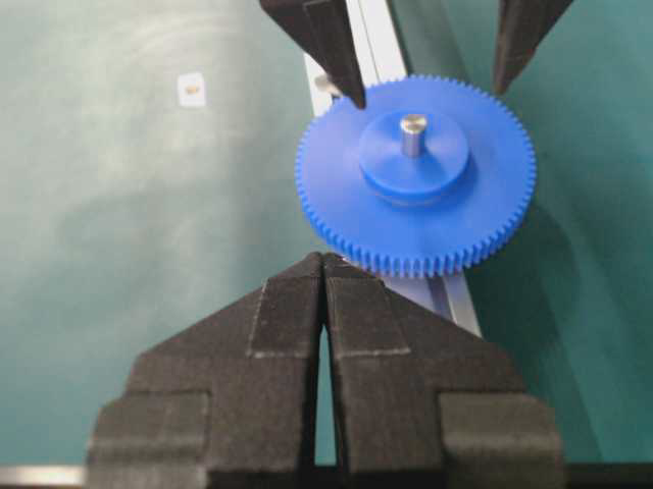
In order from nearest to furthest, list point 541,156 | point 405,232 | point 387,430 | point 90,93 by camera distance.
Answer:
point 387,430
point 405,232
point 541,156
point 90,93

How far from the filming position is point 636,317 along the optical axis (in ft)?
1.117

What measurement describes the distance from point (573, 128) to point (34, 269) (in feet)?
1.110

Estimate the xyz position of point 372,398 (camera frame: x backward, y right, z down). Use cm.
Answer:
(-8.7, 0.7, 1.9)

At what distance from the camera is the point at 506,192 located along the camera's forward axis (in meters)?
0.317

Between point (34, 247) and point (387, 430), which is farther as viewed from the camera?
point (34, 247)

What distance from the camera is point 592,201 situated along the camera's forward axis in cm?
37.9

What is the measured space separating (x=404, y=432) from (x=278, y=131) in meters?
0.369

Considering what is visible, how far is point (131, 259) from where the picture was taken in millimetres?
393

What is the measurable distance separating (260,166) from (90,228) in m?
0.112

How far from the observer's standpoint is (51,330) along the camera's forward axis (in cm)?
37.4

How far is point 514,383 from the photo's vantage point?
0.086 meters

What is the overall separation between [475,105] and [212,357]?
28.8 centimetres

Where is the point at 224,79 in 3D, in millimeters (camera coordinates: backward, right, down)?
(-462, -68, -122)

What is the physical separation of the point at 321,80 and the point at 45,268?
0.669 feet

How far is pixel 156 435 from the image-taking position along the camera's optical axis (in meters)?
0.078

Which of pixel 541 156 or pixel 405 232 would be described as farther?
pixel 541 156

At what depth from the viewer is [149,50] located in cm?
48.8

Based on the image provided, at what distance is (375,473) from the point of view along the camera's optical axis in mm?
79

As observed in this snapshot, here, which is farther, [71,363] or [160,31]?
[160,31]

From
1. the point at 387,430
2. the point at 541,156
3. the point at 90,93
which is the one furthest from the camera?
the point at 90,93

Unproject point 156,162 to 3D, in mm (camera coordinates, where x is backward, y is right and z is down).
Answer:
(-430, -107, -60)

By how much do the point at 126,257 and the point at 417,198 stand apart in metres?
0.182
